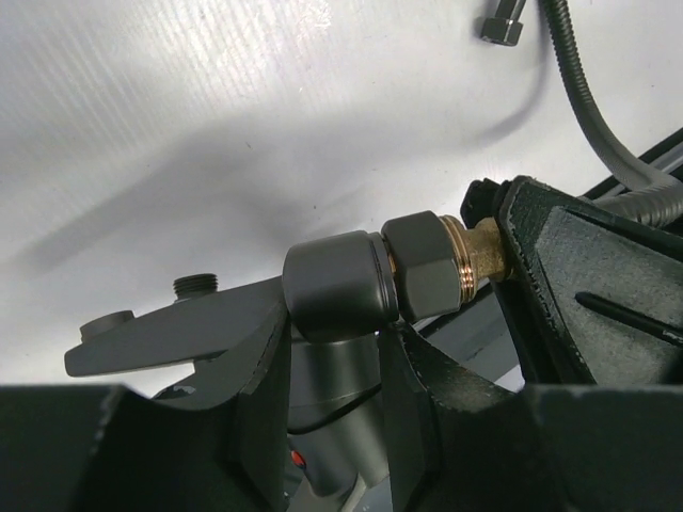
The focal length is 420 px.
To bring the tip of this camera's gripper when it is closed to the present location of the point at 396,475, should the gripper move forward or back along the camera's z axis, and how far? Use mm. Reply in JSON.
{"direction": "back", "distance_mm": 45}

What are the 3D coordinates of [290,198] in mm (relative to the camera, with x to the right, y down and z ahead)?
(-34, -40, 263)

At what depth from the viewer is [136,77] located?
19.8cm

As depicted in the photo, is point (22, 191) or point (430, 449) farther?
point (22, 191)

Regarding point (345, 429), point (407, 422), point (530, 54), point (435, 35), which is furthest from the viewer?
point (530, 54)

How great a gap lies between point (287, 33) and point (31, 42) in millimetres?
115

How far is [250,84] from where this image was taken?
22.3 centimetres

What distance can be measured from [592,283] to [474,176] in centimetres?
22.1

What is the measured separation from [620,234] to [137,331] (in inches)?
6.27

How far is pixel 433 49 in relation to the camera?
0.865 feet

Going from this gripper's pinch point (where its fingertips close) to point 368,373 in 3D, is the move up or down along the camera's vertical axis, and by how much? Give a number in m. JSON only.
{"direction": "down", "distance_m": 0.026}

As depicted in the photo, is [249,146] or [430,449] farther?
[249,146]

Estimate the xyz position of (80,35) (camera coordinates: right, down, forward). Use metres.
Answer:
(-0.116, -0.100, 0.182)

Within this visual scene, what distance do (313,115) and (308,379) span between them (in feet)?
0.519

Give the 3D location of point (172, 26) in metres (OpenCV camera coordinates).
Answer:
(-0.081, -0.112, 0.196)

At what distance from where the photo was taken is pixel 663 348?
12.3 cm

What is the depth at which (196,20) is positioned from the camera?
19.9cm

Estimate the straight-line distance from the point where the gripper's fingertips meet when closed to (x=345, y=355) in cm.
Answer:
2.0

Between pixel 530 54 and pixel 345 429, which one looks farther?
pixel 530 54

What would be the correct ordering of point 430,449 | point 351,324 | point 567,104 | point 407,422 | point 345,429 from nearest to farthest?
point 430,449
point 407,422
point 351,324
point 345,429
point 567,104

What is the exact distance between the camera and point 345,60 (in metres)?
0.241

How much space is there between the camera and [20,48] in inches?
6.89

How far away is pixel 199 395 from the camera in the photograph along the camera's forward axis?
69 millimetres

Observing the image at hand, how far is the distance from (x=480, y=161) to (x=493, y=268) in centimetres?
22.2

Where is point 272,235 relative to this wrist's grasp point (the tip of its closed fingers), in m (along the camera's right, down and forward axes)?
(-0.044, -0.035, 0.119)

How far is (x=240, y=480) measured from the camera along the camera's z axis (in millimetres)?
71

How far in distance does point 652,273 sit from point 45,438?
0.474 ft
